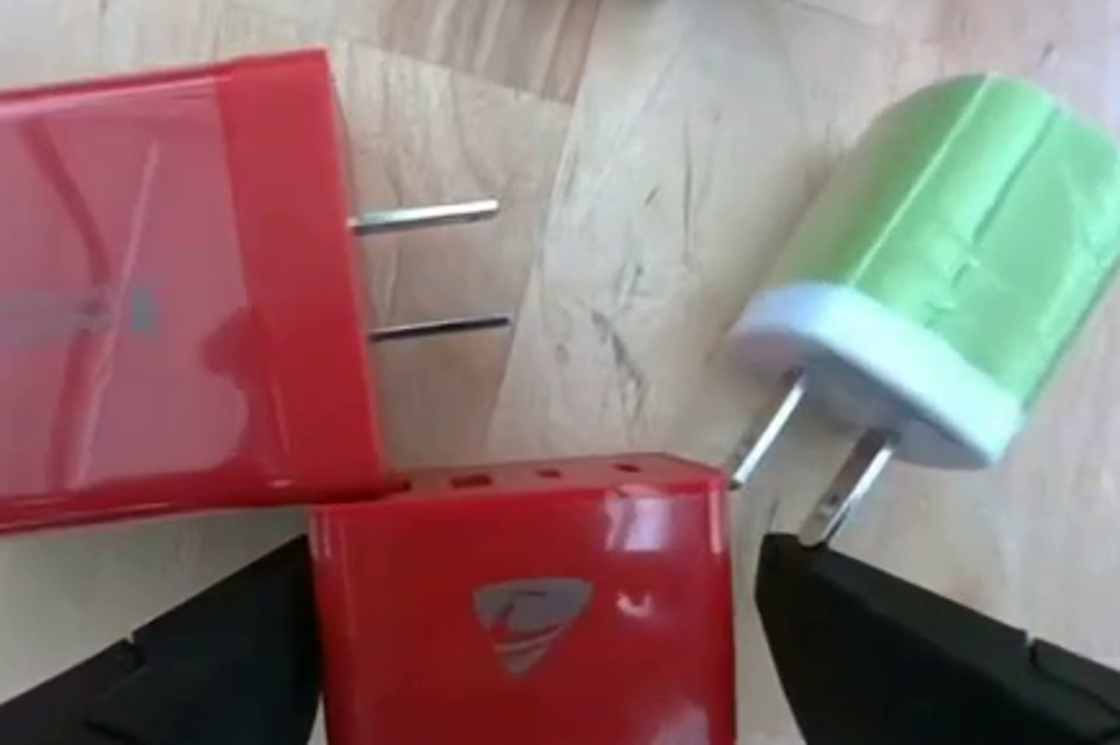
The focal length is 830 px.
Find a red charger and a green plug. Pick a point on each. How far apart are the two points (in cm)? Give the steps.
Red charger: pixel (522, 666), depth ≈ 8.5 cm
Green plug: pixel (949, 242), depth ≈ 8.8 cm
Gap in the image plane ≈ 6.3 cm
Depth gap = 8.8 - 8.5 = 0.3 cm
Straight-line distance = √(gap in the image plane² + depth gap²) = √(6.3² + 0.3²) = 6.3 cm
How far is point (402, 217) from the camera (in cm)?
10.6
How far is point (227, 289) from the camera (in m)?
0.081
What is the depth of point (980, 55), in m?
0.113
